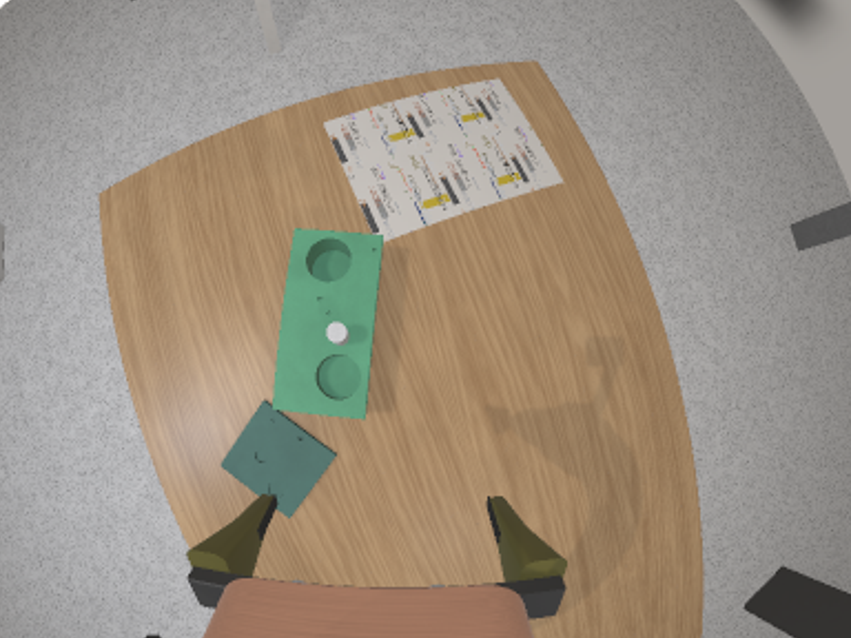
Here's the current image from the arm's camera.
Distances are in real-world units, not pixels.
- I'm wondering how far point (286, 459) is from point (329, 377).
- 12.5 centimetres
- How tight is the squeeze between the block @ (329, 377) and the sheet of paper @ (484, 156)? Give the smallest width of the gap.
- 1.3 centimetres
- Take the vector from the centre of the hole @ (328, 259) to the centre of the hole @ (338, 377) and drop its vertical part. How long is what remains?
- 12.5 centimetres
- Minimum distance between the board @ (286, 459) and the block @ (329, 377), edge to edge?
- 1.3 centimetres
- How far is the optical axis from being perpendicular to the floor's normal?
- 79 deg
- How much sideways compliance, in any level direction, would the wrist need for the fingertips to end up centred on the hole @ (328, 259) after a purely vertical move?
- 17.4 centimetres
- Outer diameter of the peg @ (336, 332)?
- 1.9 centimetres
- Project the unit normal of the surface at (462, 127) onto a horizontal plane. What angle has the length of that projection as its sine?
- 0 deg
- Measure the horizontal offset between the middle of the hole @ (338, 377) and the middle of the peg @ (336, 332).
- 4.2 centimetres
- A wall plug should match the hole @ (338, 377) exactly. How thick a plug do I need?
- 4.7 centimetres
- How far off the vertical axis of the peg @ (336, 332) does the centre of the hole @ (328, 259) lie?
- 8.3 centimetres
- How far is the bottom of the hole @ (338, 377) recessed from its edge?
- 2.3 centimetres
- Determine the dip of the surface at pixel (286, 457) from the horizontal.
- 0 deg
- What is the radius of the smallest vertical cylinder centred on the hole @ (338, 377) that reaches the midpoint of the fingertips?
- 5.8 centimetres
